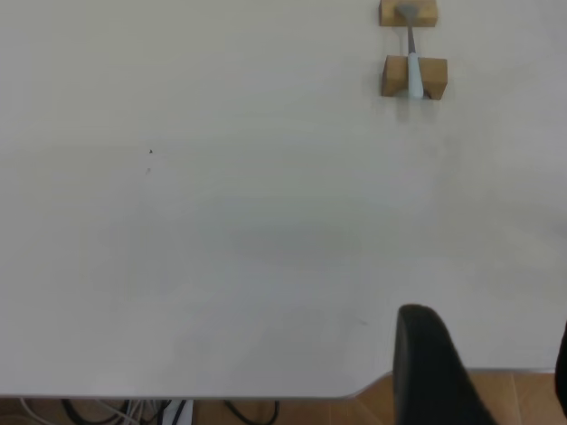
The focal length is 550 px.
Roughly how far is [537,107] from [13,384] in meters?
0.548

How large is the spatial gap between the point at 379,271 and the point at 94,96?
13.57 inches

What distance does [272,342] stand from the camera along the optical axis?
469mm

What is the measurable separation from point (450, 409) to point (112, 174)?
0.503 meters

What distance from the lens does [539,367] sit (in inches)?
17.90

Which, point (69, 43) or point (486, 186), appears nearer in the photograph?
point (486, 186)

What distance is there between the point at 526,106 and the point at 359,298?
26.7 centimetres

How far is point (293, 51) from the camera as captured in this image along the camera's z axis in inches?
23.73

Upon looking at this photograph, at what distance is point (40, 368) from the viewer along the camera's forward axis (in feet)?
1.536

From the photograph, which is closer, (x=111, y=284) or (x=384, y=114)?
(x=111, y=284)

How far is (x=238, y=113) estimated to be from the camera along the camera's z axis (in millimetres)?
570

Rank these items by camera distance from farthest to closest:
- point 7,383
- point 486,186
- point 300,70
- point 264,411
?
point 264,411 > point 300,70 > point 486,186 > point 7,383

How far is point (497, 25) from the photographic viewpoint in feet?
1.994

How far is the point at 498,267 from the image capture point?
0.491m

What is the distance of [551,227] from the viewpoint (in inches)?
19.87

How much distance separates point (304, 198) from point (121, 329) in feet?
0.660

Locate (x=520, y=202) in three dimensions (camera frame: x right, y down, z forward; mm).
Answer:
(220, -10, 517)

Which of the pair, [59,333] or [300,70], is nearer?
[59,333]

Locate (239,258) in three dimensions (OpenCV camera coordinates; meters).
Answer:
(-0.040, 0.042, 0.503)

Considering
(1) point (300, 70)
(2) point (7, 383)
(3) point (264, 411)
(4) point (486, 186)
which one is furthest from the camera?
(3) point (264, 411)

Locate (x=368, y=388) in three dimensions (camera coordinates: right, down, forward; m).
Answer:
(0.070, 0.144, 0.454)

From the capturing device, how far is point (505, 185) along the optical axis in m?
0.524

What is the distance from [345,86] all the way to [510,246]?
22.9cm
